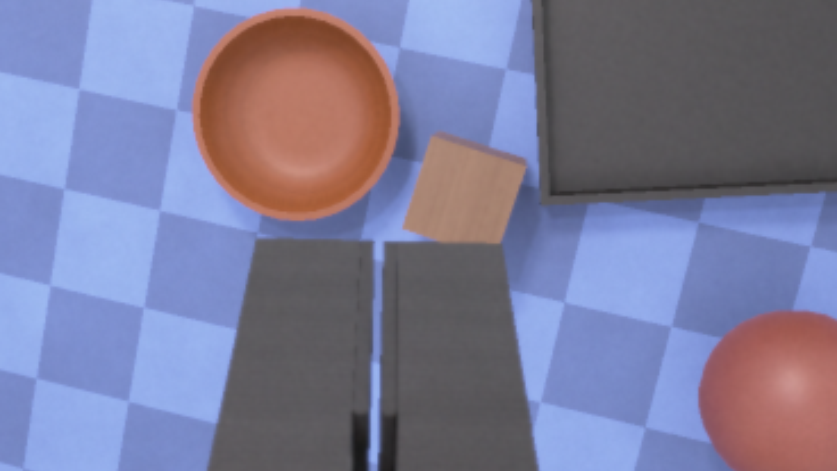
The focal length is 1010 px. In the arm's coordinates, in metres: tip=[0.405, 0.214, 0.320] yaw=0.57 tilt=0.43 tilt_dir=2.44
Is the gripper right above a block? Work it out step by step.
Block: pixel (465, 192)
Where the gripper would land: (492, 126)
Offset right in the picture: about -0.008 m
Offset up in the picture: about -0.022 m
Picture right, in the arm's axes = (cos(yaw), sin(yaw)) = (cos(0.57), sin(0.57)) = (0.842, 0.540)
Picture up, in the arm's axes = (-sin(yaw), cos(yaw)) = (-0.540, 0.842)
Move = offset right * picture right + offset up * picture up = -0.008 * (0.842, 0.540) + (-0.022) * (-0.540, 0.842) = (0.005, -0.023) m
Goal = tip + move = (0.405, 0.214) + (0.005, -0.023) = (0.410, 0.191) m
Length of the move = sqrt(0.005^2 + (-0.023)^2) = 0.024 m
Lined up (within 0.02 m)? 0.024 >= 0.02, so no
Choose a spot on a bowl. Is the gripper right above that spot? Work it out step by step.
Bowl: pixel (294, 114)
Where the gripper would land: (492, 126)
Offset right in the picture: about -0.079 m
Offset up in the picture: about 0.003 m
Picture right, in the arm's axes = (cos(yaw), sin(yaw)) = (cos(0.57), sin(0.57)) = (0.842, 0.540)
Picture up, in the arm's axes = (-sin(yaw), cos(yaw)) = (-0.540, 0.842)
Move = offset right * picture right + offset up * picture up = -0.079 * (0.842, 0.540) + 0.003 * (-0.540, 0.842) = (-0.068, -0.040) m
Goal = tip + move = (0.405, 0.214) + (-0.068, -0.040) = (0.337, 0.174) m
Length of the move = sqrt((-0.068)^2 + (-0.040)^2) = 0.079 m
Lined up (within 0.02 m)? 0.079 >= 0.02, so no
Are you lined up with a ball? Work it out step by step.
Ball: pixel (799, 403)
Where the gripper would land: (492, 126)
Offset right in the picture: about 0.107 m
Offset up in the picture: about -0.085 m
Picture right, in the arm's axes = (cos(yaw), sin(yaw)) = (cos(0.57), sin(0.57)) = (0.842, 0.540)
Picture up, in the arm's axes = (-sin(yaw), cos(yaw)) = (-0.540, 0.842)
Move = offset right * picture right + offset up * picture up = 0.107 * (0.842, 0.540) + (-0.085) * (-0.540, 0.842) = (0.136, -0.014) m
Goal = tip + move = (0.405, 0.214) + (0.136, -0.014) = (0.541, 0.200) m
Length of the move = sqrt(0.136^2 + (-0.014)^2) = 0.137 m
Lined up (within 0.02 m)? 0.137 >= 0.02, so no
